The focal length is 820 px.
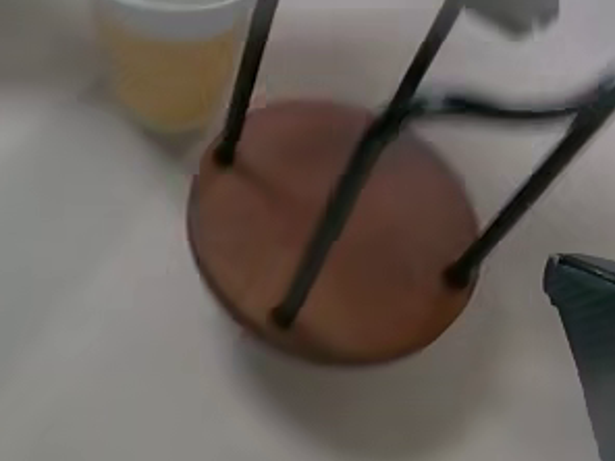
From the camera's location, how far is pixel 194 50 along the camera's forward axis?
1.032 feet

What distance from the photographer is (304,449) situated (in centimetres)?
29.4

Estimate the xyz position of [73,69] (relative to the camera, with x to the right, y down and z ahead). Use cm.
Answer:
(-10.4, -7.2, 35.9)

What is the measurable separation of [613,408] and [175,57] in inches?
9.94

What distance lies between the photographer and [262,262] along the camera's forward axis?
28.5 centimetres

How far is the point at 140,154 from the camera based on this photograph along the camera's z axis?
1.124 ft

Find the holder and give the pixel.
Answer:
[335, 231]

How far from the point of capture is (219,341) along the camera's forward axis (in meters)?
0.307

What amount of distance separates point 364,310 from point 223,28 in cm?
11.7

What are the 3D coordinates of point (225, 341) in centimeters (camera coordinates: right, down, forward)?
(-3.0, 4.1, 30.7)

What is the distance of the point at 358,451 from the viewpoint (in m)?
0.297

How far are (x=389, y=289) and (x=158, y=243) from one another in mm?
93

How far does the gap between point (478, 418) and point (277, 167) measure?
4.56 inches

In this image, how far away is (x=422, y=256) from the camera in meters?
0.299

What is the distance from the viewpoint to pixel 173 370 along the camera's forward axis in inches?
11.74
